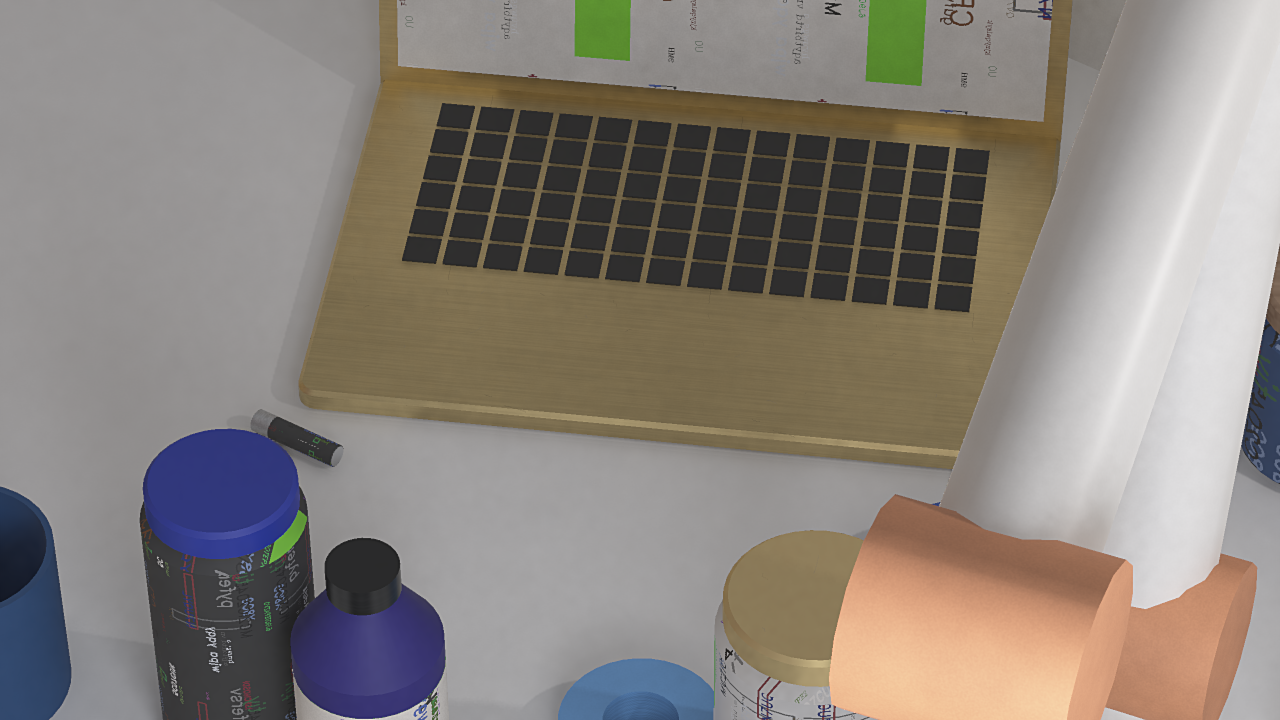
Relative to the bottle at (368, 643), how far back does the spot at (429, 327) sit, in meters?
0.28
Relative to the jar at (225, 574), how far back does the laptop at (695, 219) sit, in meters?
0.32
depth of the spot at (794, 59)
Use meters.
2.19
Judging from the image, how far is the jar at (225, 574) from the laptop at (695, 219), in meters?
0.40
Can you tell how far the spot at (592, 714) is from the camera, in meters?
1.93
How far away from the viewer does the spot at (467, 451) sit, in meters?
2.07
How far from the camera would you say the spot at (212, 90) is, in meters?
2.24
